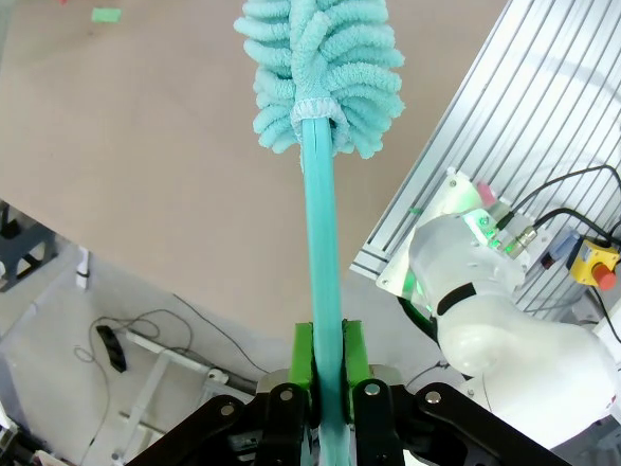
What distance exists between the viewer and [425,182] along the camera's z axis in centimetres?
58.3

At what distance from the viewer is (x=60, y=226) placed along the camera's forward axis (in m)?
0.518

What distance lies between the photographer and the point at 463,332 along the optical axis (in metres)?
0.409

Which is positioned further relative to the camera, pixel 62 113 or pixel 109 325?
pixel 109 325

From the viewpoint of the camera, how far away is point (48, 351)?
84.04 inches

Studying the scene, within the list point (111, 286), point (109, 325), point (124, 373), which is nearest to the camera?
point (111, 286)

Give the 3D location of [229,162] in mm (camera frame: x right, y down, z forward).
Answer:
(-97, -84, 448)

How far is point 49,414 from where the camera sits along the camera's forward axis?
2.653 meters

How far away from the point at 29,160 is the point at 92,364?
7.019ft

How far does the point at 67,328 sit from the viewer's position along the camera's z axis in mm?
1977

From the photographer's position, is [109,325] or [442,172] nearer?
[442,172]

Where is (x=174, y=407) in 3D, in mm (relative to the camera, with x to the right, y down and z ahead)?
(-868, 1111, 2175)

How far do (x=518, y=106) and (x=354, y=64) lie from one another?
0.509 metres

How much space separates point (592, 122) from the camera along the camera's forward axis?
0.496 meters

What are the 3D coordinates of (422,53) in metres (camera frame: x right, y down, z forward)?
(0.120, -0.191, 0.368)

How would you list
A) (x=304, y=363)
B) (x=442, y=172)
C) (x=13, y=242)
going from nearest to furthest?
1. (x=304, y=363)
2. (x=442, y=172)
3. (x=13, y=242)

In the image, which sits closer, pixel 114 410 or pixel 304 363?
pixel 304 363

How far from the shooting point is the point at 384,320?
5.359 ft

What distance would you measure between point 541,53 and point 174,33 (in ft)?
1.684

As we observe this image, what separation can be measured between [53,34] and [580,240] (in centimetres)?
89.8

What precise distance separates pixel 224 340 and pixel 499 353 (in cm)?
164.0

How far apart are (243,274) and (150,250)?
0.464 ft

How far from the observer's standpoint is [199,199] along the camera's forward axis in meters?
0.475
